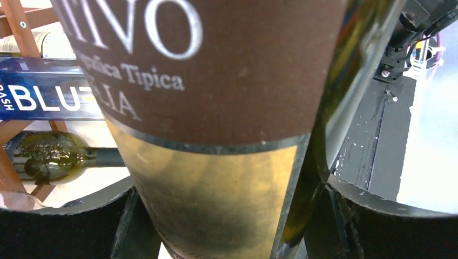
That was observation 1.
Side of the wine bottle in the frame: left.
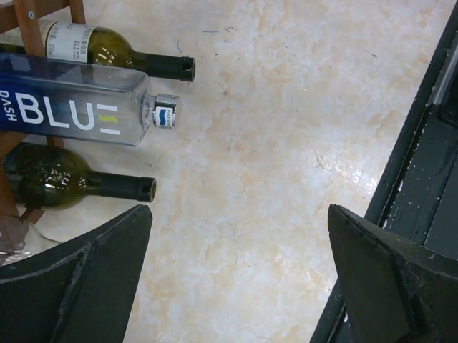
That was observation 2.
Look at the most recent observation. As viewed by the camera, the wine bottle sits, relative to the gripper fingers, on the left.
